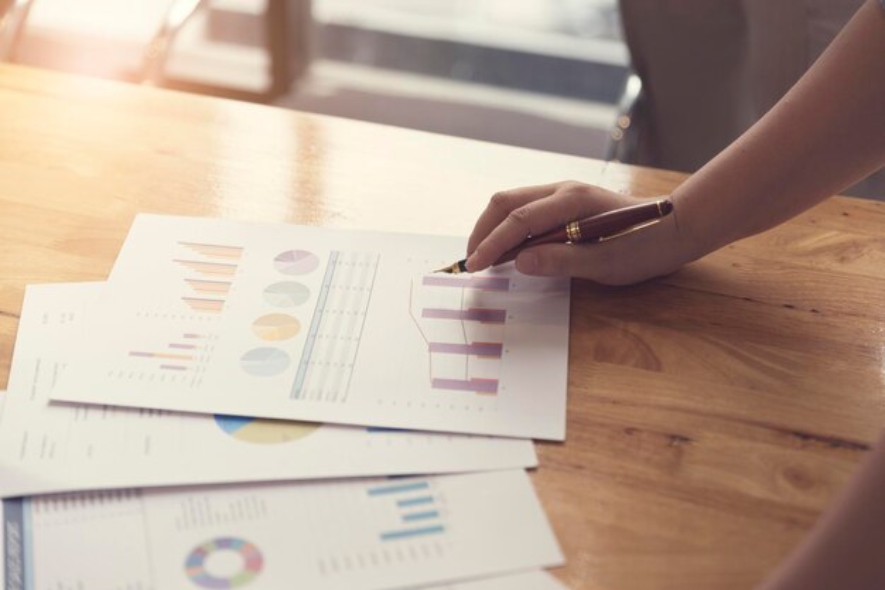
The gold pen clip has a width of 0.3 centimeters.
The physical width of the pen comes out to 1.4 centimeters.
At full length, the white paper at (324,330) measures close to 27.2 centimeters.
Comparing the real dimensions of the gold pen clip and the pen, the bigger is the pen.
